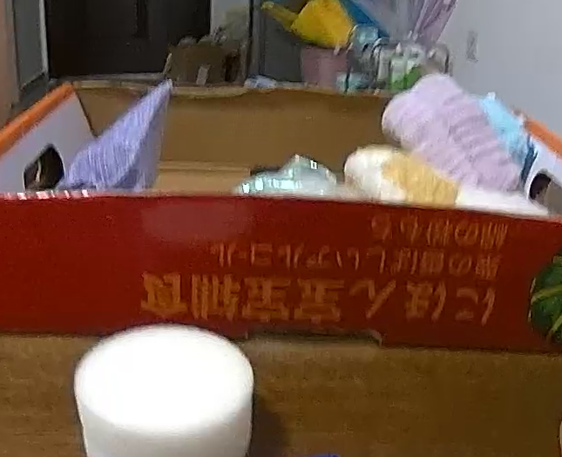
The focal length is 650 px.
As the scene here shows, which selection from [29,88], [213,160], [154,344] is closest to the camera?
[154,344]

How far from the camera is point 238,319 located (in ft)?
0.91

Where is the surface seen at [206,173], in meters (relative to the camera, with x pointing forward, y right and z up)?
(0.480, -0.054, 0.041)

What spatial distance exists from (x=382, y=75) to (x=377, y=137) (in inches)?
60.35

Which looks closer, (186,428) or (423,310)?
(186,428)

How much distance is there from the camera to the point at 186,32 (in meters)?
4.58

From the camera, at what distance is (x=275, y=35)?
2.91m

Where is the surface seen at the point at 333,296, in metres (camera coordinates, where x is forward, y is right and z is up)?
(0.275, 0.022, -0.029)

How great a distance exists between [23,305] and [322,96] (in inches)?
10.69

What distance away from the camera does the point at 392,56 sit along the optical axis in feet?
6.15

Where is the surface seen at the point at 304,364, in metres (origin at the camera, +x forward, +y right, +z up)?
(0.270, 0.010, -0.057)

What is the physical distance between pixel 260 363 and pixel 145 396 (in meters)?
0.08

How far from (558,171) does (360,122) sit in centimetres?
14.9

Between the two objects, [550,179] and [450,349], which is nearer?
[450,349]

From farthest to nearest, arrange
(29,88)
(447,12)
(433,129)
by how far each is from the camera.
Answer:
(29,88)
(447,12)
(433,129)

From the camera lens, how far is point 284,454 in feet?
0.72

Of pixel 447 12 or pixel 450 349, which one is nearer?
pixel 450 349

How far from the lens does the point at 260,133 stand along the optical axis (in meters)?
0.47

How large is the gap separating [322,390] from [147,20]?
15.178 feet

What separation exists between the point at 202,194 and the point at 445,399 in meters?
0.13

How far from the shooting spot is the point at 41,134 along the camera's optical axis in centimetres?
37.4

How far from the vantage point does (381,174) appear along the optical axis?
1.074ft

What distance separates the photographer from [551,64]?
1354 mm
